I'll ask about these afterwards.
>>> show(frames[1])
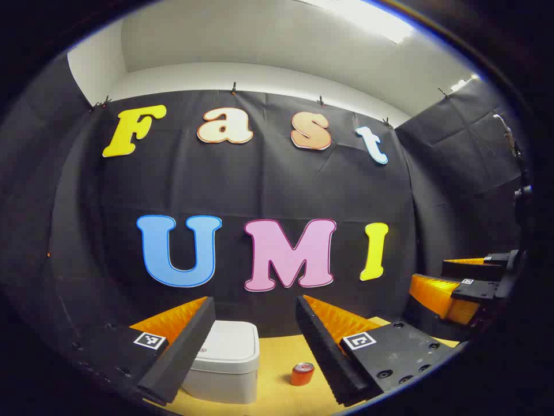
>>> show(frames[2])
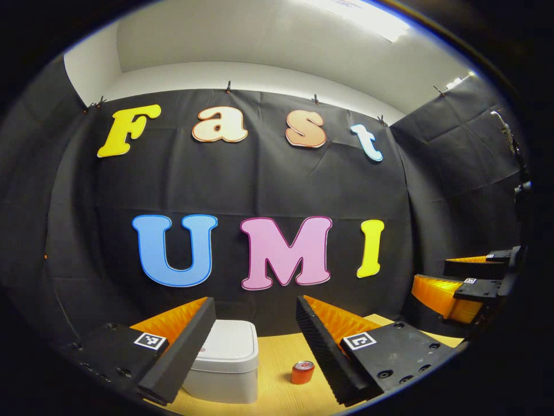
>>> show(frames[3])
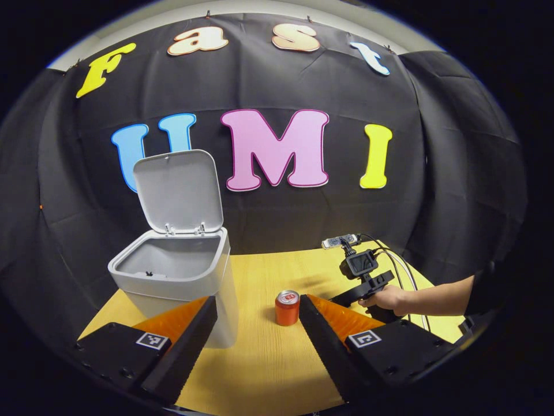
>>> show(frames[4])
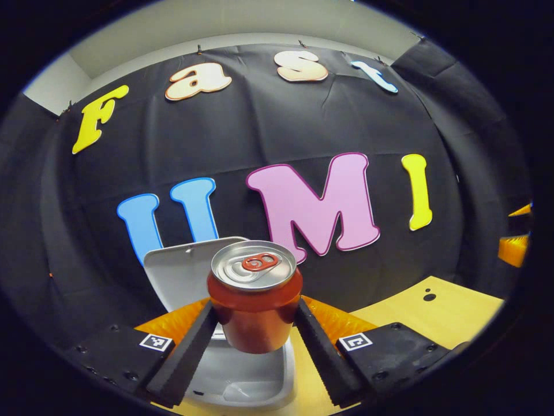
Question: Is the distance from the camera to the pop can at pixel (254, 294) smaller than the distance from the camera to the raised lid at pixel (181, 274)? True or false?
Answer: True

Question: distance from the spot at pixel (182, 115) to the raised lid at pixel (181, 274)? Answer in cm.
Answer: 49.8 cm

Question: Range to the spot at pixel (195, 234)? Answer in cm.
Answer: 45.5 cm

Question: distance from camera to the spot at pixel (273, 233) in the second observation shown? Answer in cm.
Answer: 66.3 cm

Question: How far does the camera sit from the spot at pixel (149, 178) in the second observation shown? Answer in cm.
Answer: 57.1 cm

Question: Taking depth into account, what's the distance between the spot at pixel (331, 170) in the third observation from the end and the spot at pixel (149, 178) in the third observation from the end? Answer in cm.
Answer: 73.7 cm

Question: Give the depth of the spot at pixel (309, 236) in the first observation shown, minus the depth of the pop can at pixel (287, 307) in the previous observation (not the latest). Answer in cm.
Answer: 31.2 cm

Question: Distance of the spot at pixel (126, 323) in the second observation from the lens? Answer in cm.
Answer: 46.1 cm

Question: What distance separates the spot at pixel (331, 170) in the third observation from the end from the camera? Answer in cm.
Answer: 74.7 cm

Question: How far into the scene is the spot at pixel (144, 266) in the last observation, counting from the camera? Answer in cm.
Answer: 21.4 cm

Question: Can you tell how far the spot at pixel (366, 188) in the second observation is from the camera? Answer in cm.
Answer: 78.1 cm

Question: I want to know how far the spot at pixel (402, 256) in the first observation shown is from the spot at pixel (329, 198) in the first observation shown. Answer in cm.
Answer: 55.3 cm

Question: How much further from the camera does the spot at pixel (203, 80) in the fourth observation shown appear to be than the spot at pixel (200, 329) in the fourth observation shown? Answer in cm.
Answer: 35.3 cm

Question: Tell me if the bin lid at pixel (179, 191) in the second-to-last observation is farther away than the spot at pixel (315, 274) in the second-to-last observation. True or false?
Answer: False

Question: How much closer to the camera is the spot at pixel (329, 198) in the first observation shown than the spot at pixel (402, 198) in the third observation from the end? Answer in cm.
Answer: 12.1 cm

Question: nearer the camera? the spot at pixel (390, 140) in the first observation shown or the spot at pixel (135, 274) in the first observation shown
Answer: The spot at pixel (135, 274) in the first observation shown

